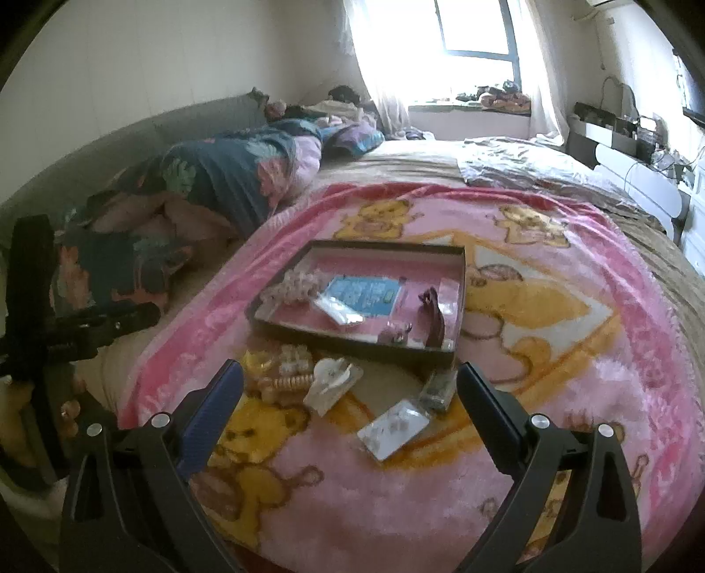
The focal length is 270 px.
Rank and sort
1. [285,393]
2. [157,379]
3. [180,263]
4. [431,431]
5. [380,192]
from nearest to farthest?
1. [431,431]
2. [285,393]
3. [157,379]
4. [180,263]
5. [380,192]

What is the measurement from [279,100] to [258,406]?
2.287 metres

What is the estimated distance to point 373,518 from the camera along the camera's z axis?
0.175 metres

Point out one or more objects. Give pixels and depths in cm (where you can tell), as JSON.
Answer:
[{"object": "smaller dark packet", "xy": [439, 388], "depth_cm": 25.6}, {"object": "flat clear packet", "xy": [393, 429]}]

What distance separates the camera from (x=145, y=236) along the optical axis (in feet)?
1.853

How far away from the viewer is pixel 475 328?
0.338 meters

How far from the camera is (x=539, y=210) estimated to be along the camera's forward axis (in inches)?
22.28

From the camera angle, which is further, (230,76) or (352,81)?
(352,81)

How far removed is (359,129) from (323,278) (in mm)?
1315

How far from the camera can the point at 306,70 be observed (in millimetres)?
2185

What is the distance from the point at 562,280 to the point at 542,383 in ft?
0.732

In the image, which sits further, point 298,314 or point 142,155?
point 142,155

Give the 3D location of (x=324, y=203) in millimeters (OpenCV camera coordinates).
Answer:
(-70, -245, 742)

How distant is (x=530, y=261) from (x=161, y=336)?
708 millimetres

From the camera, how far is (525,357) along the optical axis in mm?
278

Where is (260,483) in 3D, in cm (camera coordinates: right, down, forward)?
(-9.1, 19.7, 21.3)

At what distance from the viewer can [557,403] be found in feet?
0.711

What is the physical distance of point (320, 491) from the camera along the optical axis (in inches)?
7.95
